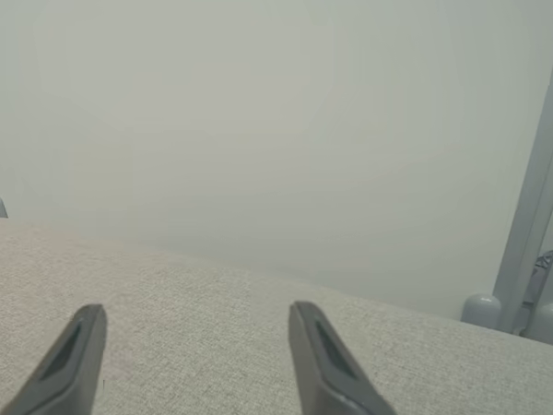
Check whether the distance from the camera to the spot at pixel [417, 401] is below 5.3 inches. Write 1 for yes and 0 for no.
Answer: 0
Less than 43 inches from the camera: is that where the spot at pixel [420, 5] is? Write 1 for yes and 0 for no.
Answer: 1
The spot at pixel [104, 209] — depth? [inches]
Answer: It's 32.1 inches away.
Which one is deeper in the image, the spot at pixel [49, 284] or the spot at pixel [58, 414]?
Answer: The spot at pixel [49, 284], it's more distant.
